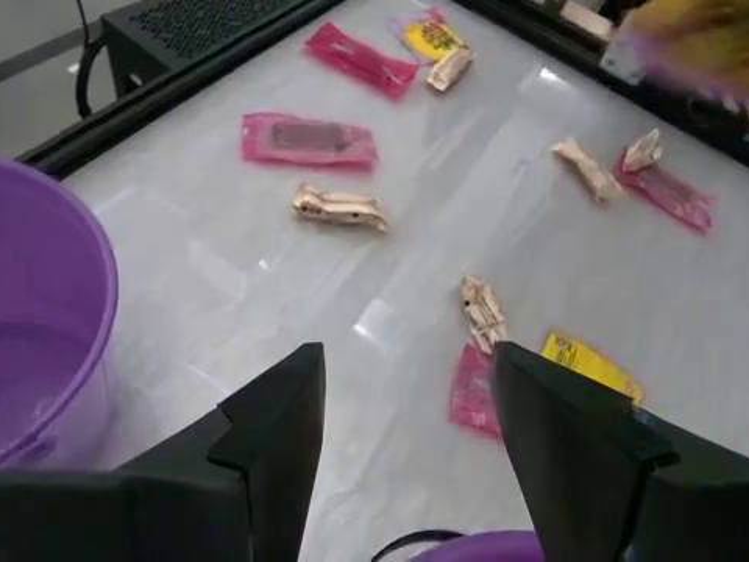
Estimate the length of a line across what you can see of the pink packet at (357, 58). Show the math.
Physical size ≈ 10.9 cm
Opposite edges: (313, 36), (409, 84)
Size in pixels = √((409 - 313)² + (84 - 36)²) = 107 px
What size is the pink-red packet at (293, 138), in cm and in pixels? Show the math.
Physical size ≈ 11.1 cm
Opposite edges: (242, 135), (373, 145)
Size in pixels = √((373 - 242)² + (145 - 135)²) = 131 px
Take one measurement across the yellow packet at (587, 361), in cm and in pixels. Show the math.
Physical size ≈ 8.1 cm
Opposite edges: (546, 340), (643, 390)
Size in pixels = √((643 - 546)² + (390 - 340)²) = 109 px
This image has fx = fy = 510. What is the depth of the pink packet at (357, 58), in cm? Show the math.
Distance from the camera = focal length · physical size / size in pixels = 510 · 10.9 / 107 = 52.0 cm
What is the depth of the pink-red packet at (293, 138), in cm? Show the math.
Distance from the camera = focal length · physical size / size in pixels = 510 · 11.1 / 131 = 43.2 cm
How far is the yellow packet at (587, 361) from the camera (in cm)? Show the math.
Distance from the camera = focal length · physical size / size in pixels = 510 · 8.1 / 109 = 37.9 cm
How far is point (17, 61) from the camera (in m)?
1.539
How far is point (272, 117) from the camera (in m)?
0.429
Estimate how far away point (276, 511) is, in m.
0.072
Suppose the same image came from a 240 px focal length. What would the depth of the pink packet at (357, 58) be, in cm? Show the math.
Distance from the camera = focal length · physical size / size in pixels = 240 · 10.9 / 107 = 24.4 cm
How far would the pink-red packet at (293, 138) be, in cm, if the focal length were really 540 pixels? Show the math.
Distance from the camera = focal length · physical size / size in pixels = 540 · 11.1 / 131 = 45.8 cm
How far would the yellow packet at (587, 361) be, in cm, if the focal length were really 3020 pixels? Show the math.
Distance from the camera = focal length · physical size / size in pixels = 3020 · 8.1 / 109 = 224.4 cm
